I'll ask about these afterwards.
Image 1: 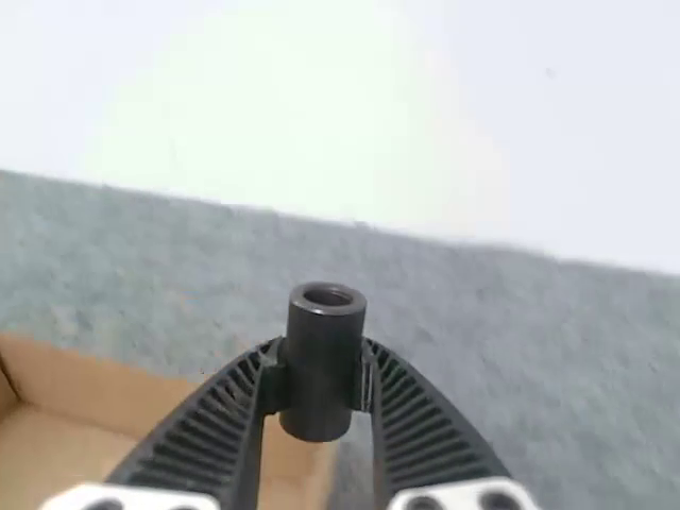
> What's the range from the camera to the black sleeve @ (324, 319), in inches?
4.2 in.
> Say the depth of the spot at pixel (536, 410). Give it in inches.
9.3 in.
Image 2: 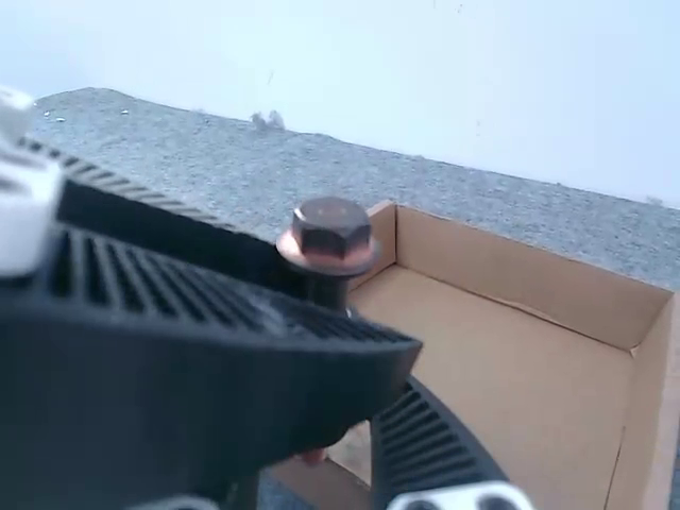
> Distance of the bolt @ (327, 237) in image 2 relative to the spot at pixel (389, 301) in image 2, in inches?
6.7 in.
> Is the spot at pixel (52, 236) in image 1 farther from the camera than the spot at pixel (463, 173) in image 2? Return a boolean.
False
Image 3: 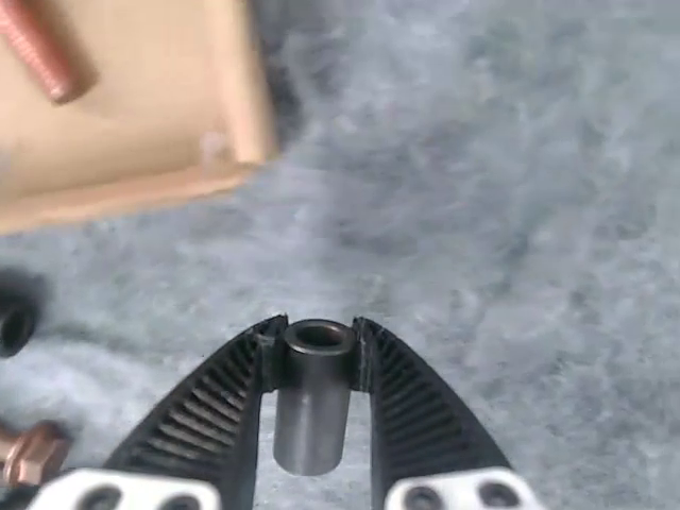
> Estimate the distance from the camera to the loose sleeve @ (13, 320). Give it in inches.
5.6 in.
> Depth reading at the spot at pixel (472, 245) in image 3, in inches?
5.6 in.
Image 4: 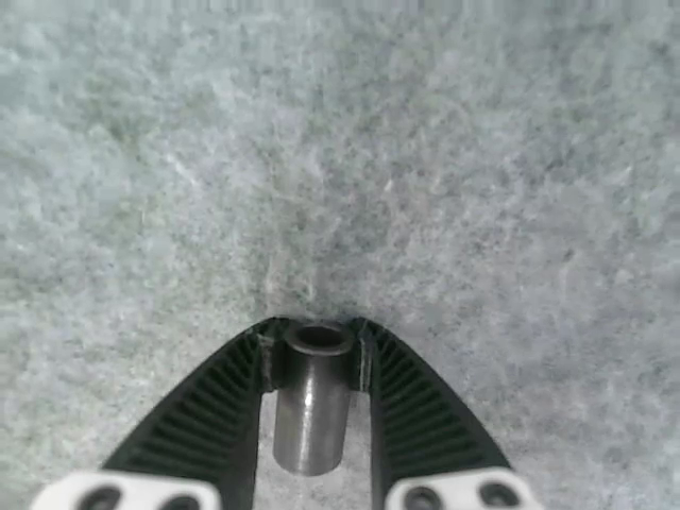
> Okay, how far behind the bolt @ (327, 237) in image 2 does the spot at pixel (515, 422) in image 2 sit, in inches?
4.1 in.
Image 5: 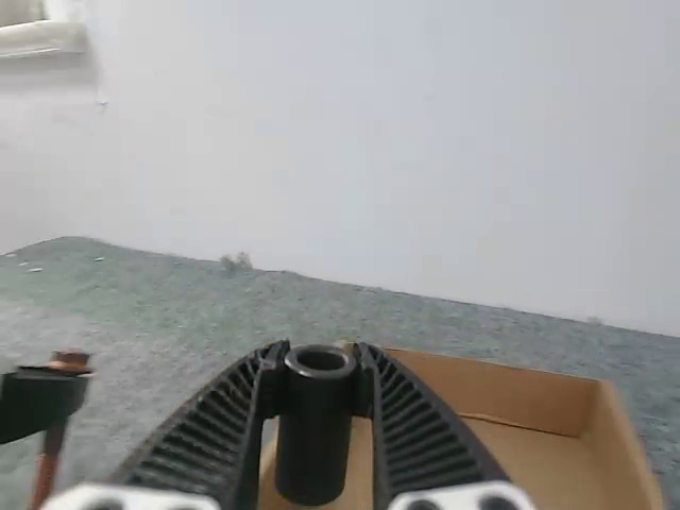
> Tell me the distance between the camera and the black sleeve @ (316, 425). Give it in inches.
4.4 in.
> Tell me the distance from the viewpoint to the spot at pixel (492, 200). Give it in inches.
15.7 in.
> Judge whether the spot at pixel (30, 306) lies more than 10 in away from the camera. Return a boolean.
True
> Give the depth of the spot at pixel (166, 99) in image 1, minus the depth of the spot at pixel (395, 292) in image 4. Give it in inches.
7.3 in.
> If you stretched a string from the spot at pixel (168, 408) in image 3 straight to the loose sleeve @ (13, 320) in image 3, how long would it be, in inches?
3.3 in.
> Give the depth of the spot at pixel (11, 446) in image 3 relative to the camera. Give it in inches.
5.8 in.
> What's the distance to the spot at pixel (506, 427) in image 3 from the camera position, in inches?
6.1 in.
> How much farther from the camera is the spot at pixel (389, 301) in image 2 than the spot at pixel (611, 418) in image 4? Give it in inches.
5.0 in.
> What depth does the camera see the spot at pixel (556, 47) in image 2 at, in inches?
13.6 in.
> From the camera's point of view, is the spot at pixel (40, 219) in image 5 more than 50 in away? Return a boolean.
False
